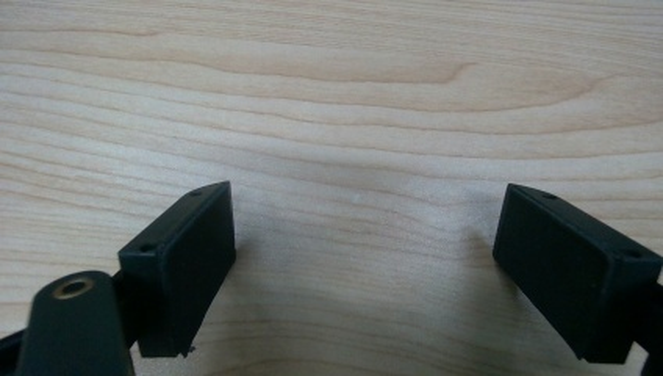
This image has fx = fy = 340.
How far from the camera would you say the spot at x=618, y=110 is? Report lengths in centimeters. Roughly 13.7 cm
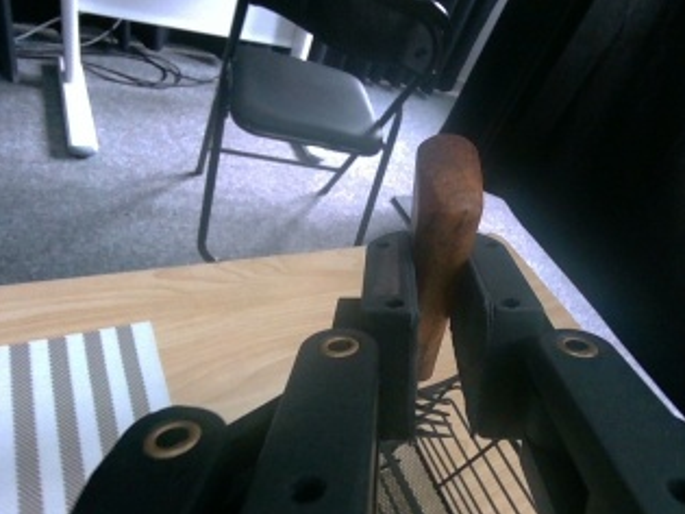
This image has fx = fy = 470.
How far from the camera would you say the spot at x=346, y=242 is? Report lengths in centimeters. Roughly 149.7 cm
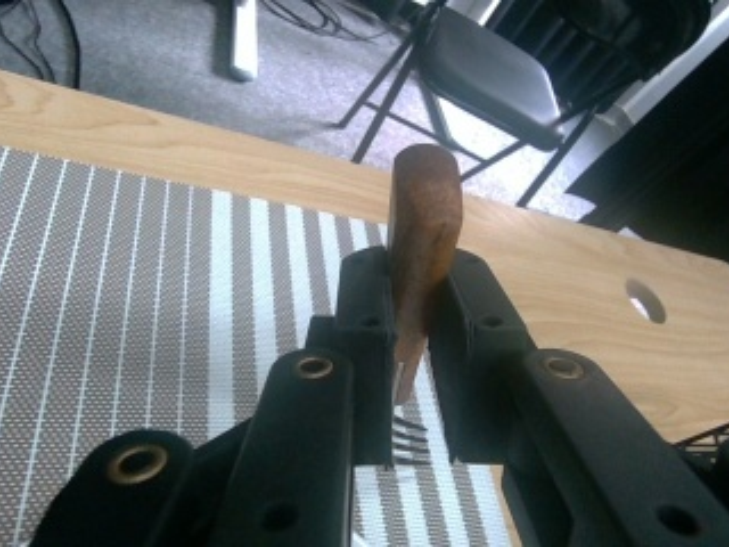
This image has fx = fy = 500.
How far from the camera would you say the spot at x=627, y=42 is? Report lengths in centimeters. Roughly 89.4 cm
